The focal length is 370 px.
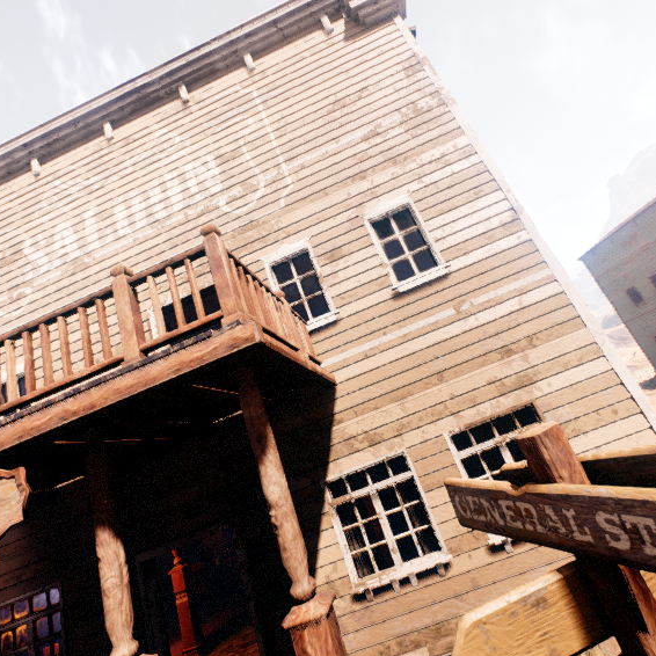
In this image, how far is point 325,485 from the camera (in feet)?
18.9

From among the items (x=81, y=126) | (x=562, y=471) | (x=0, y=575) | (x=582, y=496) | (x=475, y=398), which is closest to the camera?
(x=582, y=496)

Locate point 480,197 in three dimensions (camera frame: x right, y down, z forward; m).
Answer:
(2.66, -2.28, 6.30)

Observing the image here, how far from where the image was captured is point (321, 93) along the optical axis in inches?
302

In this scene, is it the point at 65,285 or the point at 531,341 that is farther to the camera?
the point at 65,285

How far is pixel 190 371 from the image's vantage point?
306cm

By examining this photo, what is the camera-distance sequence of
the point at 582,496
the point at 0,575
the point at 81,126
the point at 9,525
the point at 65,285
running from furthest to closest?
the point at 81,126 → the point at 65,285 → the point at 0,575 → the point at 9,525 → the point at 582,496

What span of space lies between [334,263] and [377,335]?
60.7 inches

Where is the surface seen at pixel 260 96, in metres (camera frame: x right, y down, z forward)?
(-1.48, -5.10, 8.03)

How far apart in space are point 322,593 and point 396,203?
578 cm

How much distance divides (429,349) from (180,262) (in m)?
3.94

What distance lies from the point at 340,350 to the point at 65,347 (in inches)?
148

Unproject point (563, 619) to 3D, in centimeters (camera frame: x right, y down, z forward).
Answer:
(97, 119, 154)

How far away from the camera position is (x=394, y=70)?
7383 millimetres

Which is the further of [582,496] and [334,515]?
[334,515]

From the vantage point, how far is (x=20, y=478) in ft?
10.4

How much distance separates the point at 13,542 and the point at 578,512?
8.80 metres

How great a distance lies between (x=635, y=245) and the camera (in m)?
25.6

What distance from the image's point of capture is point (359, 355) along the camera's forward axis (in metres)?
6.11

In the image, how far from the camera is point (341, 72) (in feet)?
25.2

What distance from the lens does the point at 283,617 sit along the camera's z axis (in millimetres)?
5448

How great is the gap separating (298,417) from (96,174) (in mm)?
7327

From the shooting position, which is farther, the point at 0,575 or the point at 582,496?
the point at 0,575
